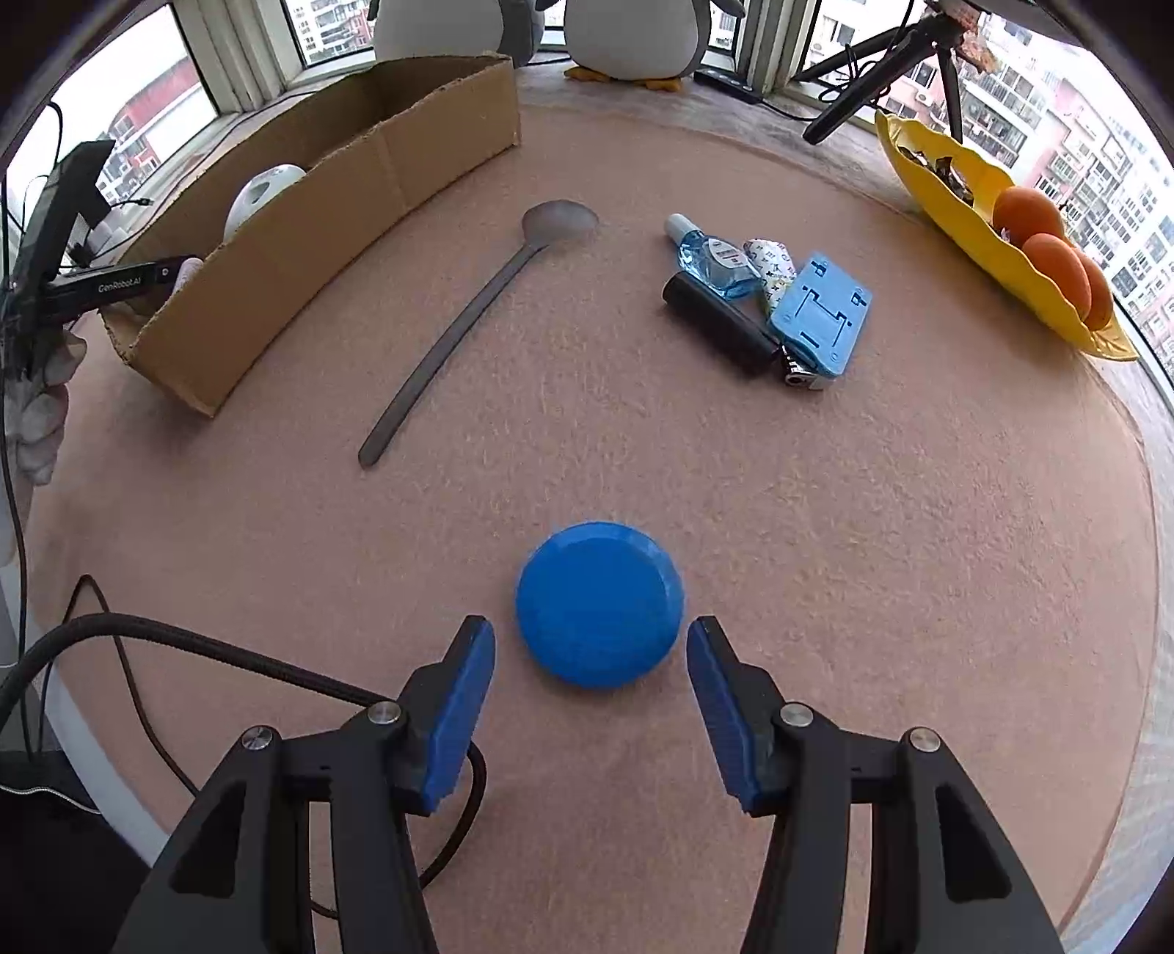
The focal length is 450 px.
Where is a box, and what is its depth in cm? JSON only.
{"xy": [331, 221], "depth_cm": 15.7}
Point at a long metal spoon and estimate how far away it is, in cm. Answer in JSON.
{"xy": [478, 316], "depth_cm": 17.5}
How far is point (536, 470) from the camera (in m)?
0.16
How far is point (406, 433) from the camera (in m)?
0.16
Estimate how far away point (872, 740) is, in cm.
7.0
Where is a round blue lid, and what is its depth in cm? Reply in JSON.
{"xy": [599, 604], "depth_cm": 13.0}
